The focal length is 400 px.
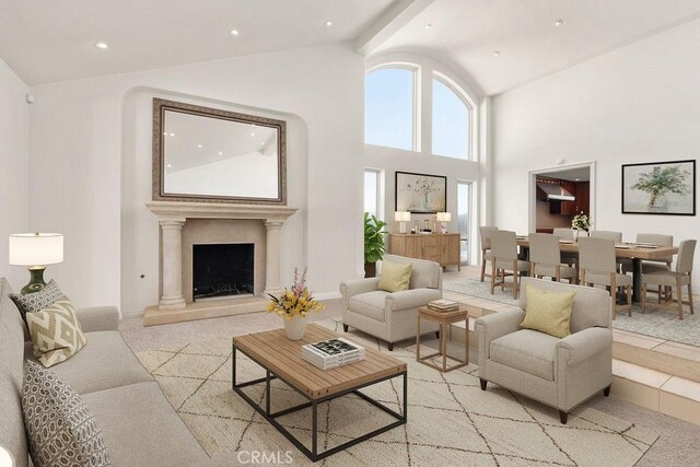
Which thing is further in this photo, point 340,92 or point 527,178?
point 527,178

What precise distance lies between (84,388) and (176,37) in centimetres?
357

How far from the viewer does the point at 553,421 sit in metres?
2.58

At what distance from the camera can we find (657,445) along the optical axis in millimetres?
2318

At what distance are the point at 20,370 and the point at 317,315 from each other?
370cm

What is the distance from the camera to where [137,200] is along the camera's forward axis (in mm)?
4922

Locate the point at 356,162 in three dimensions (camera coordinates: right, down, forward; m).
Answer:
(0.10, -1.17, 6.50)

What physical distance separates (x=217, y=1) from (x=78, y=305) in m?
3.69

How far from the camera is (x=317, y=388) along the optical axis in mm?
2152

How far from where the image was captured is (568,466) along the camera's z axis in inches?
83.1

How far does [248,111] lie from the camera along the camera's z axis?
566cm

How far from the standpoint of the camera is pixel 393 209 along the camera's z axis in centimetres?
796

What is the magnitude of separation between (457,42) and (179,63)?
525 cm

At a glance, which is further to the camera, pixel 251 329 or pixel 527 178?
pixel 527 178

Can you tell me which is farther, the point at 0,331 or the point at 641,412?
the point at 641,412

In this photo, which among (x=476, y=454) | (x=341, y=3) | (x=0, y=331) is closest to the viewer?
(x=0, y=331)

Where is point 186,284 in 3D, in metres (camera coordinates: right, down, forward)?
(-2.21, 0.70, 5.36)

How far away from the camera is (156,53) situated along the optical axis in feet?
14.3

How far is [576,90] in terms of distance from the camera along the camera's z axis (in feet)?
24.7

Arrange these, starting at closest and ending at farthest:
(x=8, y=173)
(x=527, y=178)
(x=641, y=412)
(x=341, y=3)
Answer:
(x=641, y=412) → (x=8, y=173) → (x=341, y=3) → (x=527, y=178)

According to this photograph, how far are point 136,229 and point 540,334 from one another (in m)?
4.60

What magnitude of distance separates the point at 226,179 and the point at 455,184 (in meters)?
5.41

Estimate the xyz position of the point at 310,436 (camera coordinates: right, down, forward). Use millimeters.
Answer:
(-241, 1228, 2391)
